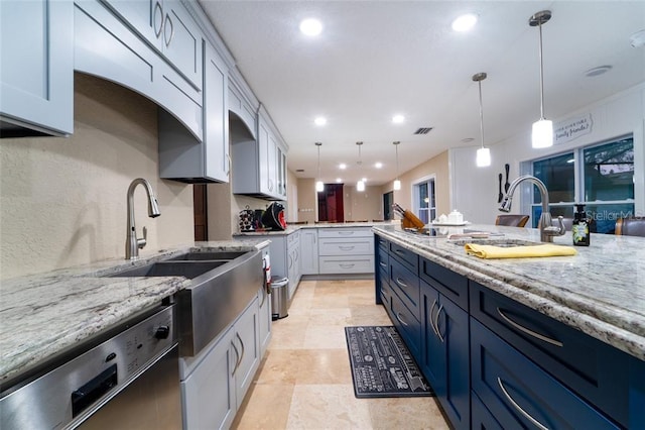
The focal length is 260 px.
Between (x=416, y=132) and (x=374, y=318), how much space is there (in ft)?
9.99

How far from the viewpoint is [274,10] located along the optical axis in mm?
1648

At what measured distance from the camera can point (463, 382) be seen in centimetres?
110

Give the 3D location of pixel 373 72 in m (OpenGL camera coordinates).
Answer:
(0.46, 1.30, -2.39)

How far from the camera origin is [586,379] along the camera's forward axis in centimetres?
56

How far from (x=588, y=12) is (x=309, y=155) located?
4606 millimetres

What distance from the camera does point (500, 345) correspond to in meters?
0.84

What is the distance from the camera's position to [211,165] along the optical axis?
69.8 inches

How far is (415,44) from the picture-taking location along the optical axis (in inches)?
78.9

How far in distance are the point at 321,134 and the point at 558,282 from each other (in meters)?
4.00

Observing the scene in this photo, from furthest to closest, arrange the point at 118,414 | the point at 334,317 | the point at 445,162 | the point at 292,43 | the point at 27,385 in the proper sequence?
the point at 445,162, the point at 334,317, the point at 292,43, the point at 118,414, the point at 27,385

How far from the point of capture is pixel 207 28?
171cm

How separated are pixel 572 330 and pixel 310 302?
2999mm

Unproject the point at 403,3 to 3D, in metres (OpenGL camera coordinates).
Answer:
(0.50, 1.29, -1.61)

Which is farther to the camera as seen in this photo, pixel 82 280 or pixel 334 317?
pixel 334 317

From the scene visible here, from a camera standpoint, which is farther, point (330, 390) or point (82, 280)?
point (330, 390)

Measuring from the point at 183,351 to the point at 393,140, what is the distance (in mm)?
4624

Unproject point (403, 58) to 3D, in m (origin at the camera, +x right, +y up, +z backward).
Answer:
(0.67, 1.30, -2.18)

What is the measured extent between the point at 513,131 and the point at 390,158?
2.51 m

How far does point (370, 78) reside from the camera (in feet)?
8.19

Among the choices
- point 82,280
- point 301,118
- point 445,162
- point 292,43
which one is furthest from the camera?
point 445,162

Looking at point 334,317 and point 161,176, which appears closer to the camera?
point 161,176

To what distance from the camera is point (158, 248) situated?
1689mm
